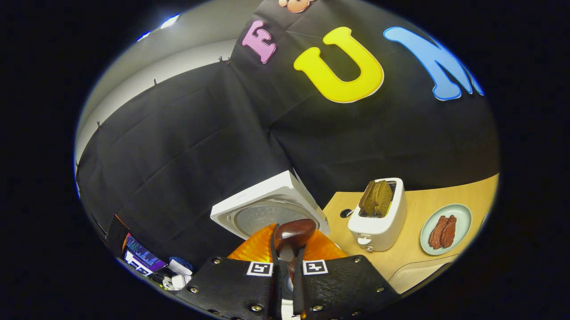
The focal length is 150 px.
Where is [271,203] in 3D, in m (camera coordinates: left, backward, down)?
(0.023, -0.232, 0.079)

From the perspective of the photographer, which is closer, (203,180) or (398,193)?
(398,193)

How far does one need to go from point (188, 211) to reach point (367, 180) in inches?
36.93

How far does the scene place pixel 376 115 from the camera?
13.78 inches

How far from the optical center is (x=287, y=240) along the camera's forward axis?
0.085 m

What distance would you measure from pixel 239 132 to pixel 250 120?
114 mm

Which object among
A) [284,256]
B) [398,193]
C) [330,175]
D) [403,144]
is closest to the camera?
[284,256]

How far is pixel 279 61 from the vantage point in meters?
0.496

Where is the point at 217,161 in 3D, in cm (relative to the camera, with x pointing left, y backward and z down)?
(39.4, -76.1, -0.8)

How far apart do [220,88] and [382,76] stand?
101.2cm

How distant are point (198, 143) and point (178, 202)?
1.354ft

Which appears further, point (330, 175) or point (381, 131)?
point (330, 175)

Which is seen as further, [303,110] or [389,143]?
[303,110]

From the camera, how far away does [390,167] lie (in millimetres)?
408

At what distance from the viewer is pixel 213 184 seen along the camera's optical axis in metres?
0.727

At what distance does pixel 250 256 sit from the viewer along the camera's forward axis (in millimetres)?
76

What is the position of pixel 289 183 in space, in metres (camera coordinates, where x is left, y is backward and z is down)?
(-0.006, -0.202, 0.033)

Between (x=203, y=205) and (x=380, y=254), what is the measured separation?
0.858 m

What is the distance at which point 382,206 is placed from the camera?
273 millimetres

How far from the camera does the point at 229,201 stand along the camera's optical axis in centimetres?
25.9

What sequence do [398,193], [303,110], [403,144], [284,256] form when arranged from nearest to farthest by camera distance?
1. [284,256]
2. [398,193]
3. [403,144]
4. [303,110]

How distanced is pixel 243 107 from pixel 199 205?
75.5 centimetres

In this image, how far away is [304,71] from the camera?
436mm
